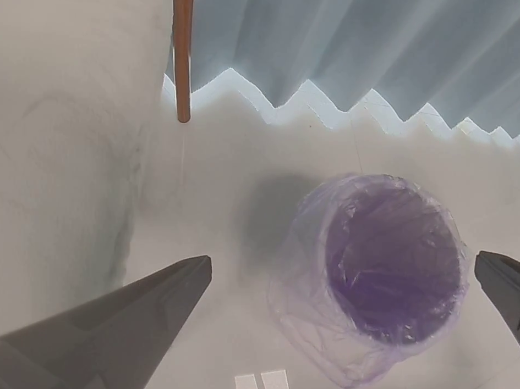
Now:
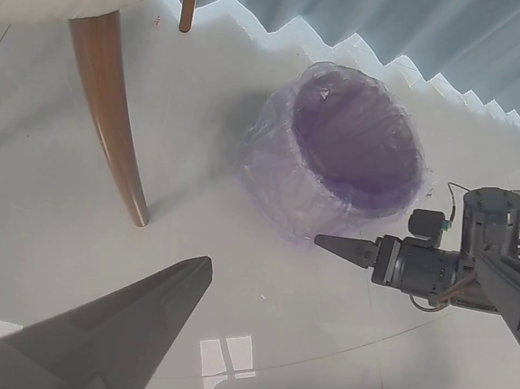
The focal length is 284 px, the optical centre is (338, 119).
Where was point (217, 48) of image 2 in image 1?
[222, 131]
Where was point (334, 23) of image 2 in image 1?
[348, 85]
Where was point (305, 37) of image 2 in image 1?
[317, 103]
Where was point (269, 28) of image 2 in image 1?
[276, 103]
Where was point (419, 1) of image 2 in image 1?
[439, 51]
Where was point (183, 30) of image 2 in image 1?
[183, 120]
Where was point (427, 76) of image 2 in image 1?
[452, 123]
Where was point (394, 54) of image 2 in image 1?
[415, 108]
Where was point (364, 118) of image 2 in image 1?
[391, 221]
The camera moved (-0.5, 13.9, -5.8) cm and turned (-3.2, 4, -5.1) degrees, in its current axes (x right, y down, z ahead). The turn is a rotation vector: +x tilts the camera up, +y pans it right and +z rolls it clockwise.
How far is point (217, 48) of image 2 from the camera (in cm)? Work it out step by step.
In image 1: (222, 131)
Lens distortion: too large to triangulate
Depth ≈ 62.3 cm
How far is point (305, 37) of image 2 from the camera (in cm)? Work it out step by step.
In image 1: (317, 103)
Lens distortion: small
Without the rotation = (317, 103) rotated by (3.2, -4, 5.1) degrees = (299, 84)
Parallax in y = 84 - 37 = 47 px
Pixels from centre = 84 - 119 = -35 px
Depth = (focal length × move down - pixels from centre × move ahead) / parallax = (284 × 13.9 - (-35) × (-5.8)) / 47 = (3947.6 - 203) / 47 = 3744.6 / 47 = 79.7 cm
